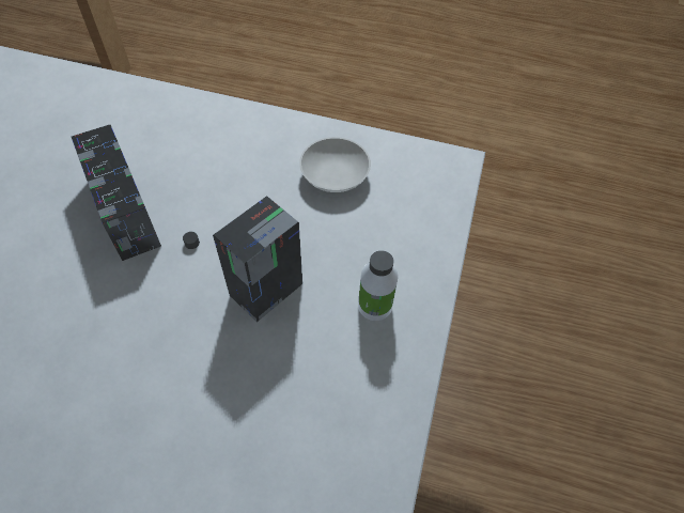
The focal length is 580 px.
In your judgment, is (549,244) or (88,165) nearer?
(88,165)

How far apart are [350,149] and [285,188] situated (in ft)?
0.414

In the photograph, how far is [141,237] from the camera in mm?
826

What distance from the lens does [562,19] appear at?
240.4cm

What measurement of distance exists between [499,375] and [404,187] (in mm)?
796

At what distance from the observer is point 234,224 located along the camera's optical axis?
70.2 cm

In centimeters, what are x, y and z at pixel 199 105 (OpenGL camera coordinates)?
(-25.5, 27.0, -103.0)

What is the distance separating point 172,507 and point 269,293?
27.9cm

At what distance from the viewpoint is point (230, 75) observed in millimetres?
2162

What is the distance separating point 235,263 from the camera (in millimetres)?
696

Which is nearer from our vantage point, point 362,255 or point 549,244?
point 362,255

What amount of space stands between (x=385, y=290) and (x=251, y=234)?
7.16 inches

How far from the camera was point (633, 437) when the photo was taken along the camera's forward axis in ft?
4.748

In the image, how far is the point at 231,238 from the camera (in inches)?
27.19

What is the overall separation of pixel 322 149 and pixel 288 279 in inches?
10.70

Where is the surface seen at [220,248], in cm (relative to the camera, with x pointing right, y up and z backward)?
(-14.8, 1.0, -70.4)

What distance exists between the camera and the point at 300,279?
81.6 centimetres

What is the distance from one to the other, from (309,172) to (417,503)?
85.6 centimetres

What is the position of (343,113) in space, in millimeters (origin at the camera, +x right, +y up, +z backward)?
(5, 510, -2063)

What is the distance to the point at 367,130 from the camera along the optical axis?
100.5cm
